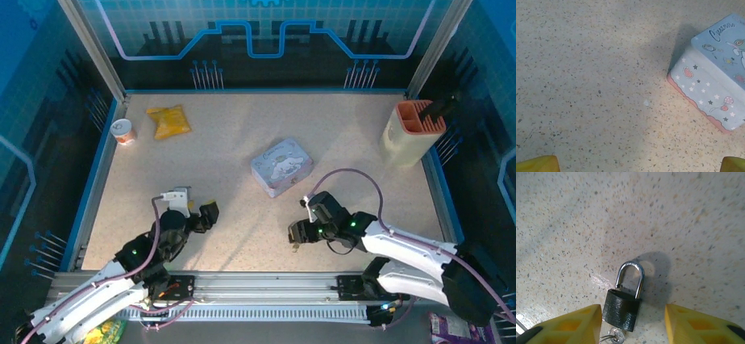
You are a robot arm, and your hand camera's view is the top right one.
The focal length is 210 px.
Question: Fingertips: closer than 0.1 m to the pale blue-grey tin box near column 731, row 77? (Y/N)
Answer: N

